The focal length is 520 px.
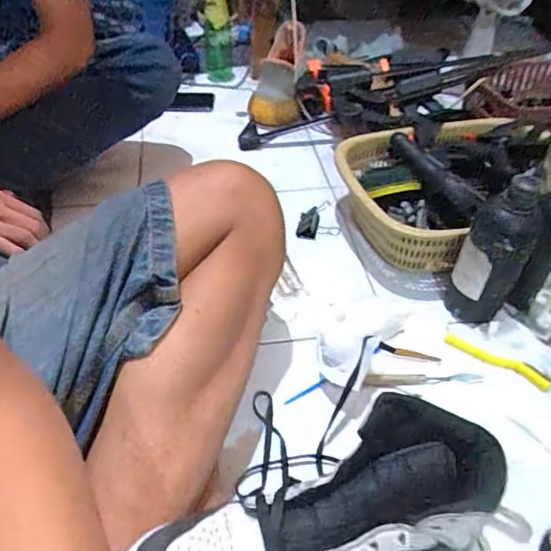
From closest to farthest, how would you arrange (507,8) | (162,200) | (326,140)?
1. (162,200)
2. (326,140)
3. (507,8)

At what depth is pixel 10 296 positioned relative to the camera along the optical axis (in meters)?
0.391

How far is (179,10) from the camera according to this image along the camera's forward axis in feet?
4.358

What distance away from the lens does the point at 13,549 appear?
0.219 metres

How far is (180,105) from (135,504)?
2.661 ft

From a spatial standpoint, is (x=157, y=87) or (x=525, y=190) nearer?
(x=525, y=190)

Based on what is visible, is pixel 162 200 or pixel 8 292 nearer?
pixel 8 292

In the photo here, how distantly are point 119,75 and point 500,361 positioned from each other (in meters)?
0.623

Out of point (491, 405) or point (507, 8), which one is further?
point (507, 8)

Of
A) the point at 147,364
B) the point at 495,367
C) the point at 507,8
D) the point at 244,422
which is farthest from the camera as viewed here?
the point at 507,8

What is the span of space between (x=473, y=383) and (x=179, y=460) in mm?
327

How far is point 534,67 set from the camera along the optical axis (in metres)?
0.989

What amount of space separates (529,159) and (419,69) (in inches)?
13.77

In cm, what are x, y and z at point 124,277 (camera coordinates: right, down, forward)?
(-11.7, 0.1, 40.2)

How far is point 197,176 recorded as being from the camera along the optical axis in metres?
0.462

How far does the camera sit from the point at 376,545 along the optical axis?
1.071 ft

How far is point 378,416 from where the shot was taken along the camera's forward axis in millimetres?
372

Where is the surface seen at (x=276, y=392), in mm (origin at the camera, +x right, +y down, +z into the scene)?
(1, 122, 543)

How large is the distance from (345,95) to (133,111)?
1.205 ft

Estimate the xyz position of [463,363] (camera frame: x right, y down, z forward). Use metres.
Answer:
(0.205, 0.096, 0.569)

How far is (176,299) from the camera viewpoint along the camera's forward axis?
402 millimetres

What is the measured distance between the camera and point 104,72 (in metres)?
0.733

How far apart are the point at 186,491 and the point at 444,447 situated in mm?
192
